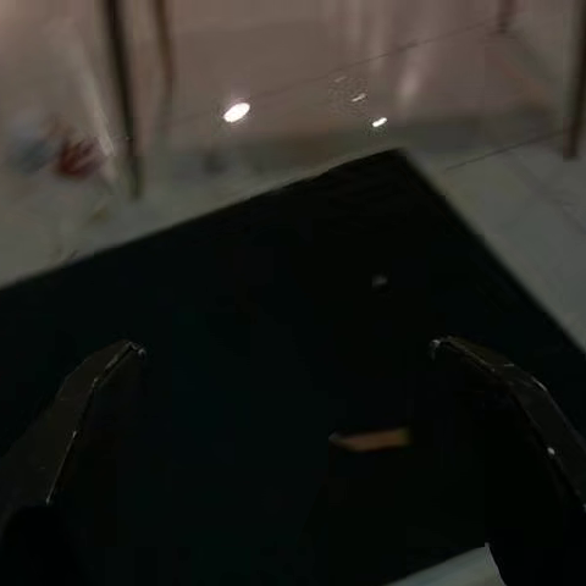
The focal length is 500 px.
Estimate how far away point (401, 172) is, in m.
1.185
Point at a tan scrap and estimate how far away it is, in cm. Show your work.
Pixel: (370, 438)
Opposite edges: (334, 444), (410, 437)
Size in pixels = sqrt((410 - 334)**2 + (444 - 437)**2) = 76 px
Physical size ~ 12.6 cm
Depth = focal length * physical size / size in pixels = 500 * 12.6 / 76 = 82.9 cm
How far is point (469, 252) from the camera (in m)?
1.020
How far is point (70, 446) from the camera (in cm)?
7.7
